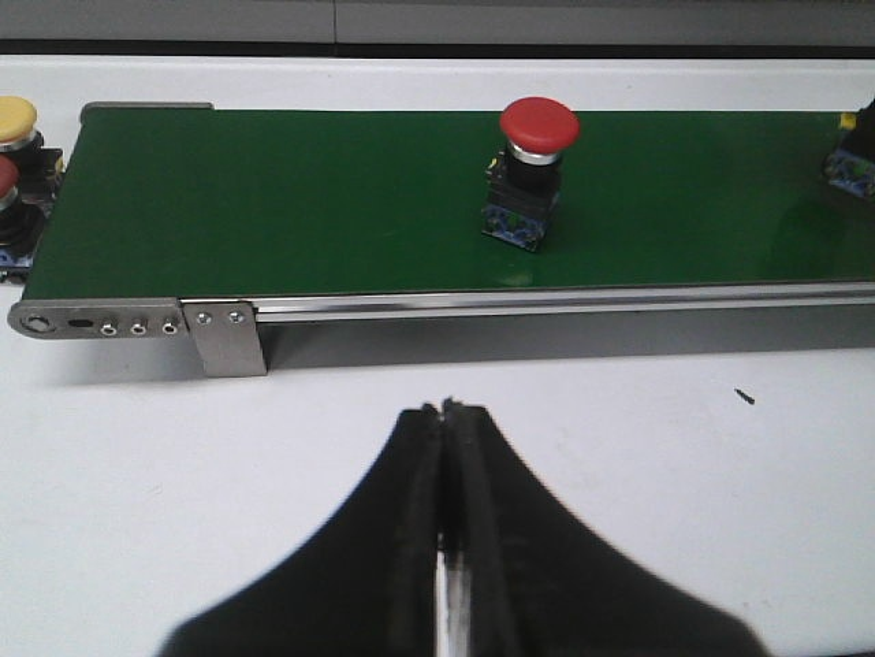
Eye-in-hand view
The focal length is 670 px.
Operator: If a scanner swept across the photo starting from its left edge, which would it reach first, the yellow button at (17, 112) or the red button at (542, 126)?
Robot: The yellow button.
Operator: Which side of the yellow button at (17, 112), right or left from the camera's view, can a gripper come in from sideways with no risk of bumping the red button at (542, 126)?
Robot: Left.
